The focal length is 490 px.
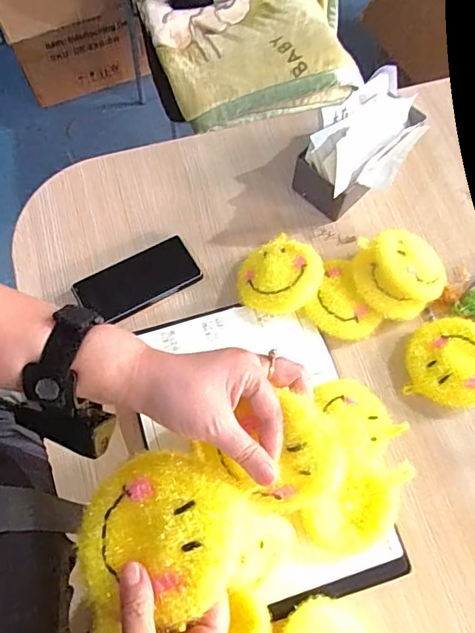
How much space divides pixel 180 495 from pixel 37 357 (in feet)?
0.434

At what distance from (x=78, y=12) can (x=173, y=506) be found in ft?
4.802

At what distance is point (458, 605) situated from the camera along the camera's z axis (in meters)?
0.561

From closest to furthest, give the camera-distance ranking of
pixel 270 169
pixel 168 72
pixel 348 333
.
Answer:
pixel 348 333
pixel 270 169
pixel 168 72

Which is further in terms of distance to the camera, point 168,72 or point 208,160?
point 168,72

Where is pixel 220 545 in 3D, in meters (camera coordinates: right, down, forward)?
(-0.011, 0.150, 0.322)

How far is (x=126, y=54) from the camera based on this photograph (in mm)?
1613

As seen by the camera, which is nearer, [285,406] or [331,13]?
[285,406]

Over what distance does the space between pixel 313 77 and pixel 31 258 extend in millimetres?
833

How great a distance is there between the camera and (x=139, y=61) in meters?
1.676

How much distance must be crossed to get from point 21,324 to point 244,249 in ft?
1.404

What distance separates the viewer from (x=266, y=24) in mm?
1203

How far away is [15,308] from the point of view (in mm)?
324

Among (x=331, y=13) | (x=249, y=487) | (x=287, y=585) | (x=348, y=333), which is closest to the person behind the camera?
(x=249, y=487)

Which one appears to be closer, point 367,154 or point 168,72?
point 367,154

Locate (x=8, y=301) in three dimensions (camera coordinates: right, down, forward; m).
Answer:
(-0.152, -0.010, 0.327)

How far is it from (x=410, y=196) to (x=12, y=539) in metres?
0.662

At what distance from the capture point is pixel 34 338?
322mm

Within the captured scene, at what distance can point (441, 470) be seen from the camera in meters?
0.600

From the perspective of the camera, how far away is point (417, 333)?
2.130 feet

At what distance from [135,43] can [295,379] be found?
1575 mm

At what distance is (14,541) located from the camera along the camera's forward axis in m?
0.331

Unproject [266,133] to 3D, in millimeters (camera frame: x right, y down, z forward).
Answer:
(45, -284, 765)
